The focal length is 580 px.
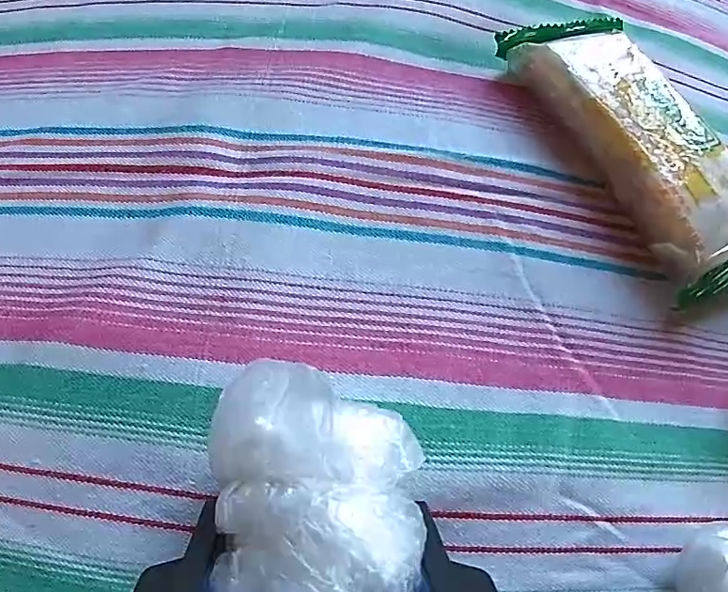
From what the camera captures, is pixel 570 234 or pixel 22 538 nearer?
pixel 22 538

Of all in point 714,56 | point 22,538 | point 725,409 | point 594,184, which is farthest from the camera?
point 714,56

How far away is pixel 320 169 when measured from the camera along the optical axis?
0.16 metres

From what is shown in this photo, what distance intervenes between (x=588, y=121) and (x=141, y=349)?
0.15m

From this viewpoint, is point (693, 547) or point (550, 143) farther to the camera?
point (550, 143)

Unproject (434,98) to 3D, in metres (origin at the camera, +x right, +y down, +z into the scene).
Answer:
(0.023, -0.064, 0.179)

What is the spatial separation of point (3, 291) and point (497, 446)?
133 millimetres

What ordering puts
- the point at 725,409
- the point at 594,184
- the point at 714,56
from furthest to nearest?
the point at 714,56
the point at 594,184
the point at 725,409

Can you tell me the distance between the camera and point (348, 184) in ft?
0.52

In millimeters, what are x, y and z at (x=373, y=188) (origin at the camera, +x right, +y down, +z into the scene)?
(3, -30, 159)

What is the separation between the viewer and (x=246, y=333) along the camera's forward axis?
0.14m

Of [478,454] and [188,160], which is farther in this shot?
[188,160]

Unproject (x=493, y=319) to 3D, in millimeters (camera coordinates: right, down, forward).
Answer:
(33, 5, 146)

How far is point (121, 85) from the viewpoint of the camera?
0.17 metres

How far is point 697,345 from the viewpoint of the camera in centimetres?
15.1

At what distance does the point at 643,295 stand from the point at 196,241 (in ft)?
0.41

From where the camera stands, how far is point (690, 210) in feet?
0.50

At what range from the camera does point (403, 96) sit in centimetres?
17.8

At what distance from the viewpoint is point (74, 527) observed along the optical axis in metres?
0.11

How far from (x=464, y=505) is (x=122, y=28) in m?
0.19

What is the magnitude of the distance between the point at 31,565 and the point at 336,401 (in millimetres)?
80

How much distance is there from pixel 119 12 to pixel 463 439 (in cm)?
19.0

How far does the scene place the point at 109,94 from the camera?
16.6 centimetres
